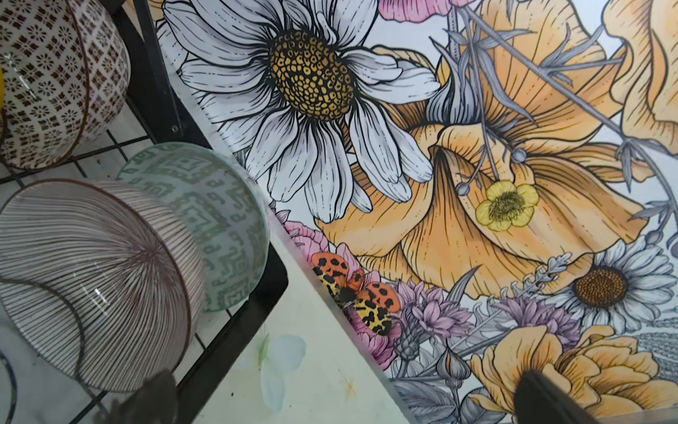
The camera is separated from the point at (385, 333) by 20 inches.
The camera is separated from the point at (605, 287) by 15 inches.
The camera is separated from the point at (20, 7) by 7 inches.
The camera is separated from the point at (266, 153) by 17 inches.
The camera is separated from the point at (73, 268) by 9 inches.
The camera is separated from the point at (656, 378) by 17 inches.
